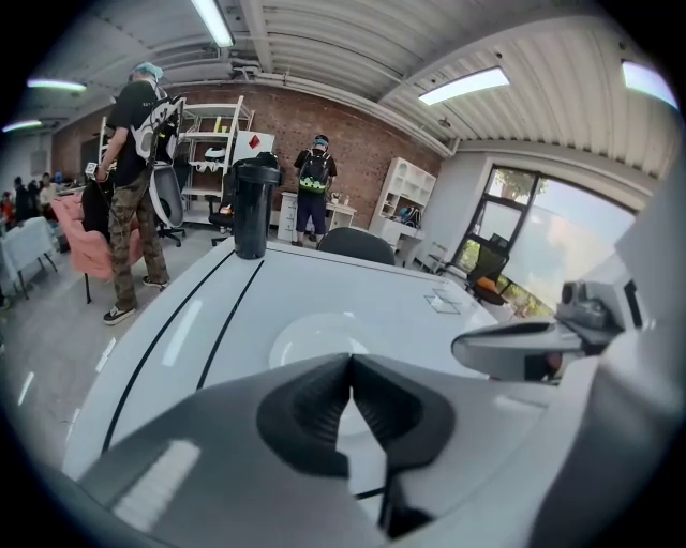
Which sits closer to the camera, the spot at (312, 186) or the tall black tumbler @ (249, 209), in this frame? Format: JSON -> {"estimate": "tall black tumbler @ (249, 209)"}
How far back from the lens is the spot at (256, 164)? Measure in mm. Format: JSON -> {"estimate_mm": 228}
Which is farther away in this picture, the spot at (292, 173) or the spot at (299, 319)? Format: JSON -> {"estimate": "spot at (292, 173)"}
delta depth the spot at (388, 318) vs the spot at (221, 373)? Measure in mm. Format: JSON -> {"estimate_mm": 164}
